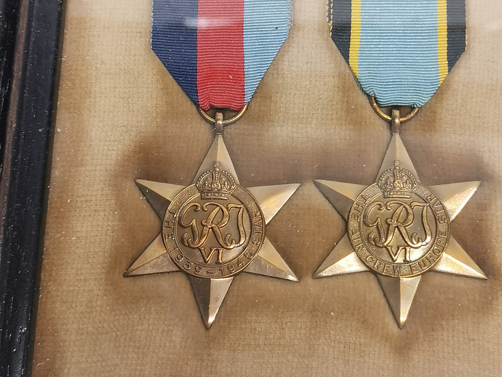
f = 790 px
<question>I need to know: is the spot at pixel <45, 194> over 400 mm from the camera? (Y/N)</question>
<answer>N</answer>
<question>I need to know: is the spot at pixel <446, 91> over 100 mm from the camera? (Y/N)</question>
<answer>Y</answer>
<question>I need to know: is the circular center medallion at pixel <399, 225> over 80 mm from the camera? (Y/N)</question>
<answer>Y</answer>
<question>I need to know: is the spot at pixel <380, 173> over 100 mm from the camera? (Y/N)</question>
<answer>Y</answer>
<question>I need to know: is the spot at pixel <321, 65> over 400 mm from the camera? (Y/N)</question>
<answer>N</answer>
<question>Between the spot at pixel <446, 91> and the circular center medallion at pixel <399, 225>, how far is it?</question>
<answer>0.035 m</answer>
